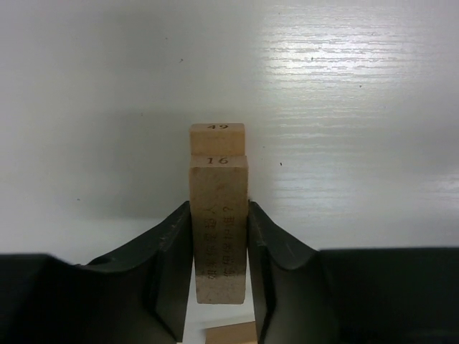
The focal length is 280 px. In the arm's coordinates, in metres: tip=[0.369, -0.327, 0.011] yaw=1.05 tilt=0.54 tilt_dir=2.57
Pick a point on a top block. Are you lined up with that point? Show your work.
Top block: at (219, 139)
Where the gripper would land: (219, 207)
Gap right in the picture ~ 0.000 m
Gap up in the picture ~ 0.039 m
Picture right, in the arm's axes = (cos(yaw), sin(yaw)) = (cos(1.05), sin(1.05)) = (0.498, 0.867)
Picture up, in the arm's axes = (-sin(yaw), cos(yaw)) = (-0.867, 0.498)
Move = gap right * picture right + gap up * picture up = 0.000 * (0.498, 0.867) + 0.039 * (-0.867, 0.498) = (-0.034, 0.019) m
New position = tip + move = (0.369, -0.327) + (-0.034, 0.019) = (0.335, -0.308) m
Length of the move = sqrt((-0.034)**2 + 0.019**2) = 0.039 m
Lined up (within 0.02 m)? 0.039 >= 0.02, so no
